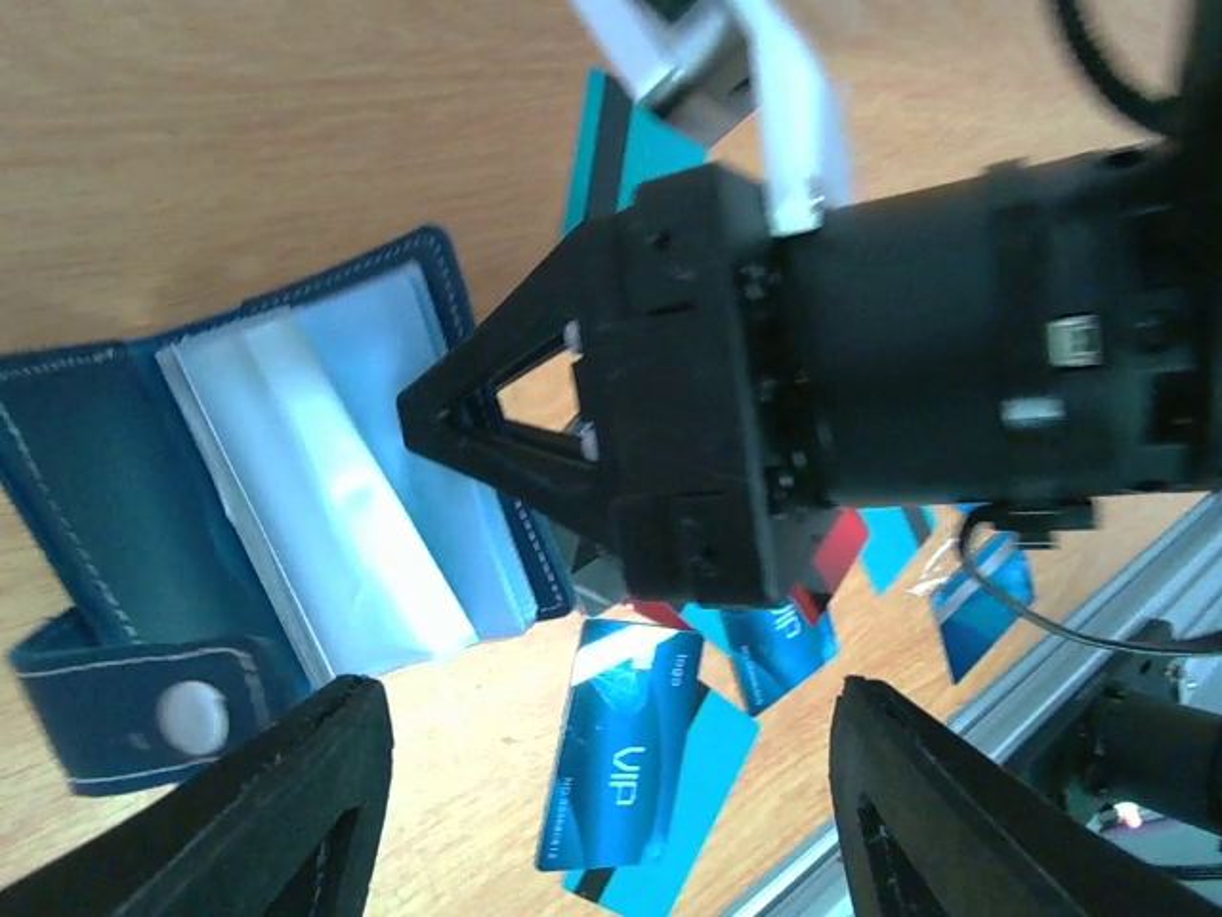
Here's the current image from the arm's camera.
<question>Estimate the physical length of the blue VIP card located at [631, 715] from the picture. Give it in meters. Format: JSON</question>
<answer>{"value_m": 0.085}</answer>
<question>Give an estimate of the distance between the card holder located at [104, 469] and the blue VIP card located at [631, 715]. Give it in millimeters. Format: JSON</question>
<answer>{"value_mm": 181}</answer>
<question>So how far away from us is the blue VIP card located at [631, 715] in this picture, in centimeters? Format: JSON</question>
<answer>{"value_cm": 26.5}</answer>
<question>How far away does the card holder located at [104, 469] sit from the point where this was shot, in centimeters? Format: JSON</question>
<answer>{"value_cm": 16.2}</answer>
